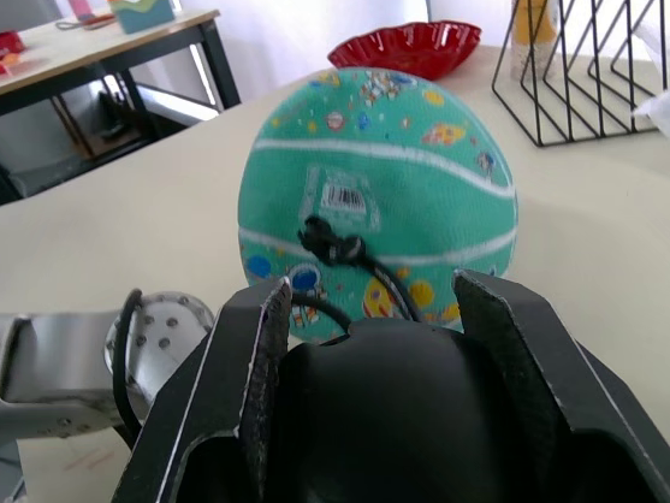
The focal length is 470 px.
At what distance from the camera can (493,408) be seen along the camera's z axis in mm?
68

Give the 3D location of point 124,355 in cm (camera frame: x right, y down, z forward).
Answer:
(-10.3, 5.1, 22.6)

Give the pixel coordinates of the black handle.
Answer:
(351, 252)

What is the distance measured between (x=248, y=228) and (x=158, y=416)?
0.692ft

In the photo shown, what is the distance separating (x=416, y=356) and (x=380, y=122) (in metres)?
0.18

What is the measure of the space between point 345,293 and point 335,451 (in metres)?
0.18

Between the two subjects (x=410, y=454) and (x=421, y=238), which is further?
(x=421, y=238)

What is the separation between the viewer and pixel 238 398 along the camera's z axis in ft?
0.20

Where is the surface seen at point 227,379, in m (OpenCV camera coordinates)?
(-0.014, 0.017, 0.062)

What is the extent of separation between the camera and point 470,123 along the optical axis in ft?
0.80

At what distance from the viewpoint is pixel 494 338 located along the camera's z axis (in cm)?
7.6

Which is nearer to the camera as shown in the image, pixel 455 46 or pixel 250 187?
pixel 250 187

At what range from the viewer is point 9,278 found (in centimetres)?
52.3

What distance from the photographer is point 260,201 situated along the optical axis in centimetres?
25.9

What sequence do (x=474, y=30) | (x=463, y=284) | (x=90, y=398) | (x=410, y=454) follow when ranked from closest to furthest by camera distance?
1. (x=410, y=454)
2. (x=463, y=284)
3. (x=90, y=398)
4. (x=474, y=30)

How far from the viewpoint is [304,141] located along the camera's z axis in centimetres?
24.4

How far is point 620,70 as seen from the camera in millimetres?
605

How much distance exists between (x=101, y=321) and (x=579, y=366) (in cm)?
24.0
